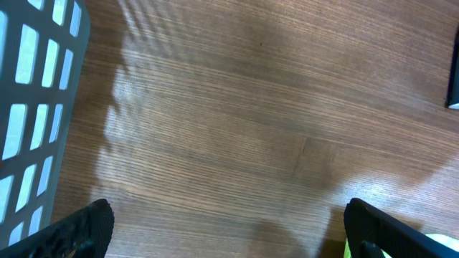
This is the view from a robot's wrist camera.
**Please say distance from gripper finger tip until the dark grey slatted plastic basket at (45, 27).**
The dark grey slatted plastic basket at (45, 27) is located 0.146 m from the end effector's fingertips.

